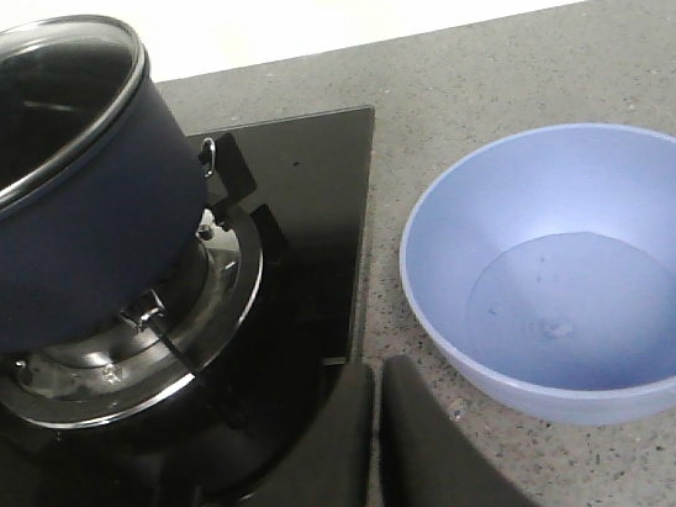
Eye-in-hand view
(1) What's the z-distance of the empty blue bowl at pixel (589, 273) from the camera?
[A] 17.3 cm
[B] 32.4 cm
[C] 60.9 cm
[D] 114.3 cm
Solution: B
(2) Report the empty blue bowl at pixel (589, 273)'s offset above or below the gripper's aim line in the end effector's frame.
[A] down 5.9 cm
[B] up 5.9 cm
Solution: A
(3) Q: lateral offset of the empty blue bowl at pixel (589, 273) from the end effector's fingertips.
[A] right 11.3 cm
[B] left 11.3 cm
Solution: A
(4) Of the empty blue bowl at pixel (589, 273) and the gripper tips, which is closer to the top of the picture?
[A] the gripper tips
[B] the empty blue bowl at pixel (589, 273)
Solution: B
